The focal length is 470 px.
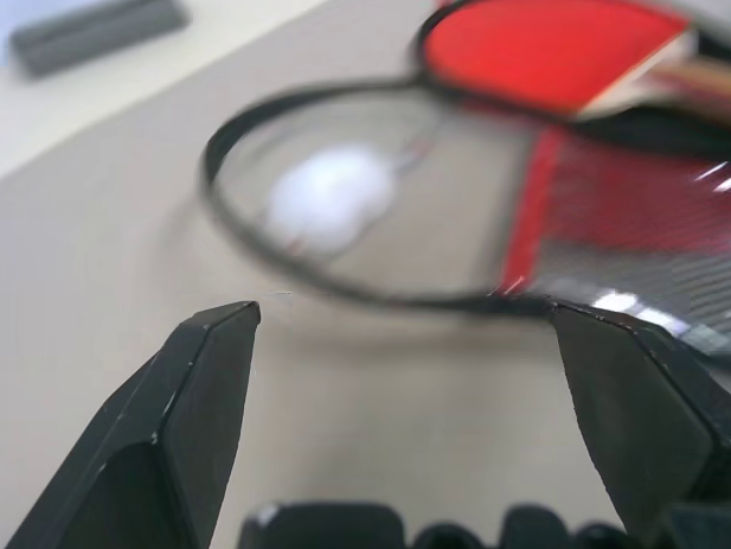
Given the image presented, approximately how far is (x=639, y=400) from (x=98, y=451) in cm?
7.7

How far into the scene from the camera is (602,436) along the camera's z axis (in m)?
0.080

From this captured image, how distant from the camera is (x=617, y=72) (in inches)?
9.89

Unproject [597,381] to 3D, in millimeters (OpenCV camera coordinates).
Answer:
(42, 19, 83)

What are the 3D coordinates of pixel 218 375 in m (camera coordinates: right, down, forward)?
(-0.024, 0.017, 0.076)

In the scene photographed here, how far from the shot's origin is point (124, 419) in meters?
0.061

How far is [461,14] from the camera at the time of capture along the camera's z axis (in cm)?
31.2

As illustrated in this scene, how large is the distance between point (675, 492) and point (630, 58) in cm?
27.1

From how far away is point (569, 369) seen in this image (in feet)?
0.311

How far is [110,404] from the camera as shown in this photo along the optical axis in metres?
0.063

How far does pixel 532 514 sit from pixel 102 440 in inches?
2.19

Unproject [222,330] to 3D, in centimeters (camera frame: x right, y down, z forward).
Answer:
(-2.5, 1.0, 8.0)

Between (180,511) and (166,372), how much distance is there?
1.9 centimetres

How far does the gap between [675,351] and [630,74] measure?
0.236 metres

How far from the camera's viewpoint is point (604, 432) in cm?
8.0

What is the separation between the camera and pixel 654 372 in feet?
0.223

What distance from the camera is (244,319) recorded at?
92 millimetres
